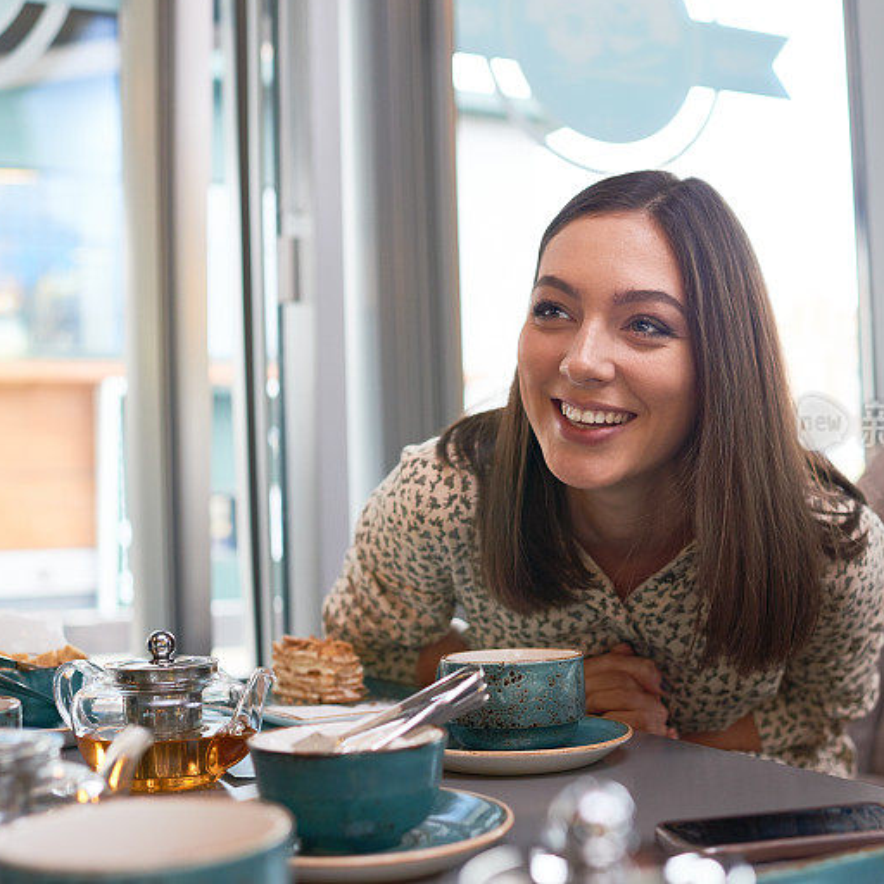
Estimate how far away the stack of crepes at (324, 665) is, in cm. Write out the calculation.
Edge pixels: (271, 669), (364, 670)
Real size parallel to the image plane ≈ 9.0 cm
Apparent size = √((364 − 271)² + (670 − 669)²) = 93 px
Focal length ≈ 1210 px
Depth = focal length × real size ÷ apparent size = 1210 × 9.0 ÷ 93 = 117.1 cm
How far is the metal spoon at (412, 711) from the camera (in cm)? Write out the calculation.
Edge pixels: (337, 749), (486, 680)
Real size parallel to the image plane ≈ 10.1 cm
Apparent size = √((486 − 337)² + (749 − 680)²) = 164 px
Depth = focal length × real size ÷ apparent size = 1210 × 10.1 ÷ 164 = 74.5 cm
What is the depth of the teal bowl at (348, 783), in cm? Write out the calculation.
Edge pixels: (256, 788), (440, 788)
Real size parallel to the image plane ≈ 9.4 cm
Apparent size = 440 − 256 = 184 px
Depth = focal length × real size ÷ apparent size = 1210 × 9.4 ÷ 184 = 61.8 cm
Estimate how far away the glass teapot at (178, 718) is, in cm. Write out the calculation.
Edge pixels: (53, 684), (272, 684)
Real size parallel to the image plane ≈ 14.9 cm
Apparent size = 272 − 53 = 219 px
Depth = focal length × real size ÷ apparent size = 1210 × 14.9 ÷ 219 = 82.3 cm
